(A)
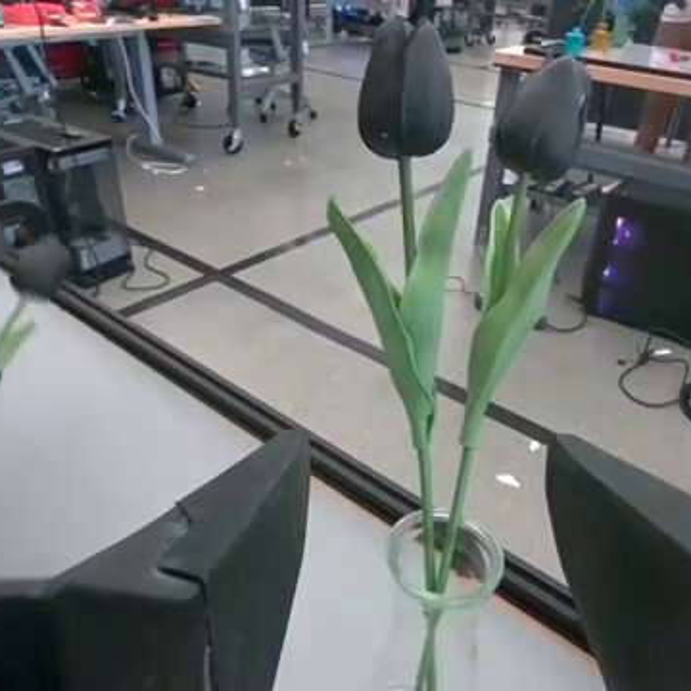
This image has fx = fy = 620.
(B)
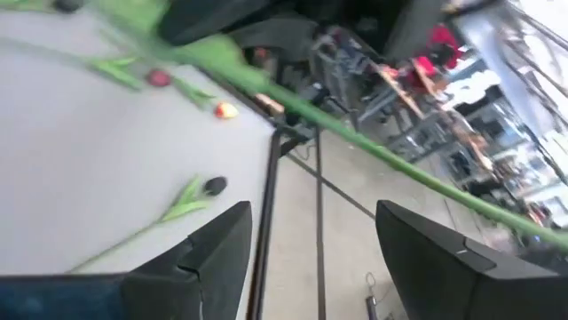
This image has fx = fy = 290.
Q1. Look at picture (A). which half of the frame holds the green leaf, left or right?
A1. right

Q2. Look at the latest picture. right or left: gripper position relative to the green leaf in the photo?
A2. right

